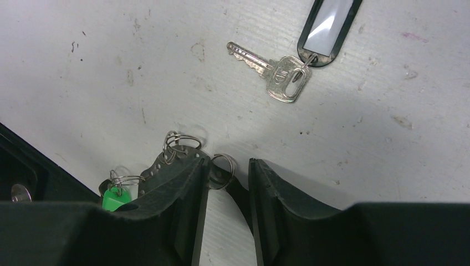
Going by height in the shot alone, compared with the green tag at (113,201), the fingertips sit higher.
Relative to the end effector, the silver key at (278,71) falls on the right.
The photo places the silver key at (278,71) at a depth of 13.7 centimeters.
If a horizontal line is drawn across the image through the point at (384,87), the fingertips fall below it.
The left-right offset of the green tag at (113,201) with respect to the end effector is 9.4 centimeters left.
